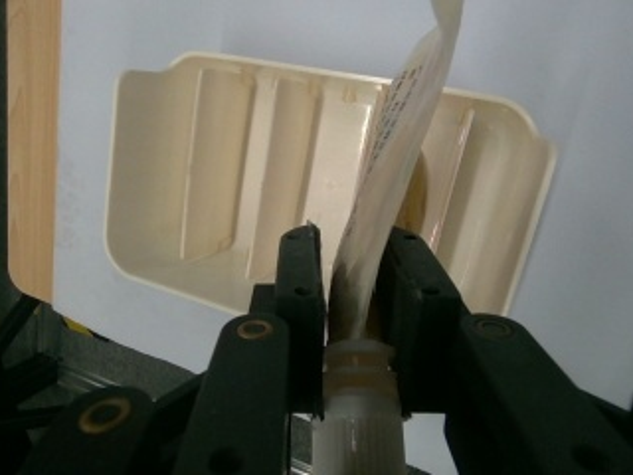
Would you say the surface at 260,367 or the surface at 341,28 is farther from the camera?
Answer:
surface at 341,28
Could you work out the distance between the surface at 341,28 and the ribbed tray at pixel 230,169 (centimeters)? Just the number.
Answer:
12.2
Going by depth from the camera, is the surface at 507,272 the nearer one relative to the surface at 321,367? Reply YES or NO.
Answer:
NO
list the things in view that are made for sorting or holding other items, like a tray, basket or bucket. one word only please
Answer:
tray
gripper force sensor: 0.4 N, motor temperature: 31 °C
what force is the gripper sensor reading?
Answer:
the gripper force sensor reads 0.4 N.
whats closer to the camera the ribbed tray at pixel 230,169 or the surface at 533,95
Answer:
surface at 533,95
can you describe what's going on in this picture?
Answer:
a black two-fingered gripper has hold of a pale, floppy, packet-like item with a ridged, whitish cap-like end. behind it, a cream plastic tray with raised ribs lies on a white surface. there's a strip of light wood along the left edge.
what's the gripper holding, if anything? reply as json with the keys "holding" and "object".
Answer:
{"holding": true, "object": "pale packet-like item with a ridged whitish cap-like end"}
